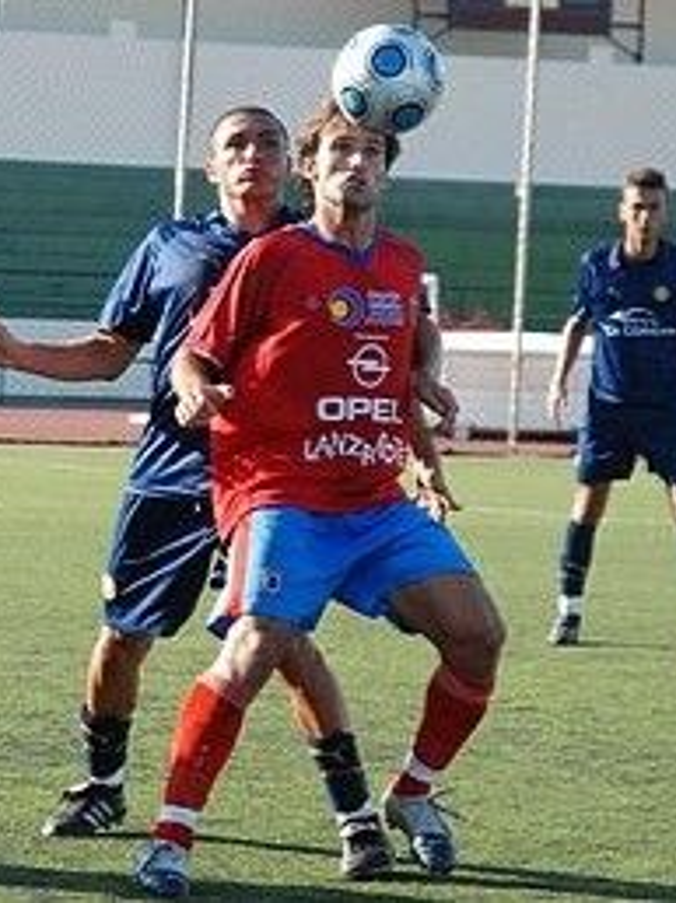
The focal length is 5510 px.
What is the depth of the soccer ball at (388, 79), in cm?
1476.9
